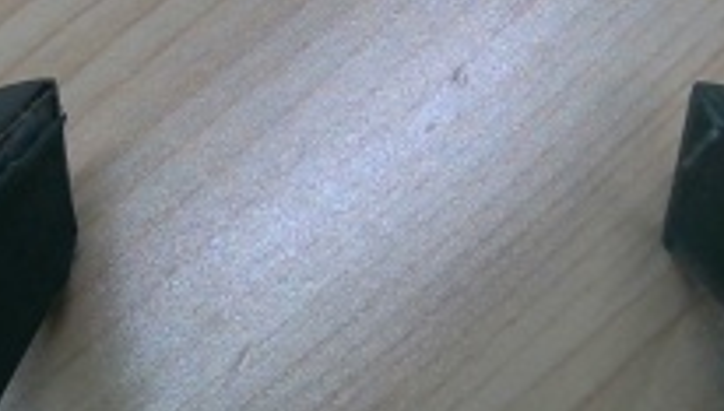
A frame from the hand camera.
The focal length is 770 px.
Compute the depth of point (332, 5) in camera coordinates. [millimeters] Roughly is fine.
117 mm

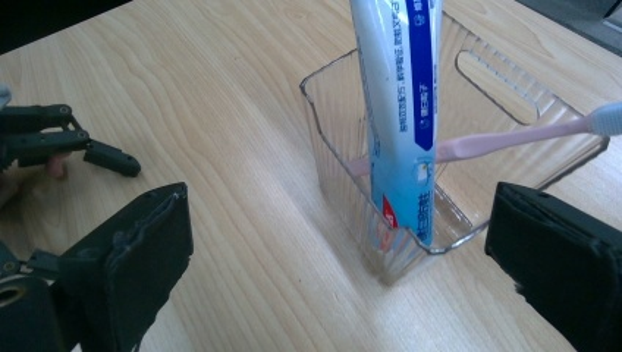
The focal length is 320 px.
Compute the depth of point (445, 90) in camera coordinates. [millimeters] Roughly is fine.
190 mm

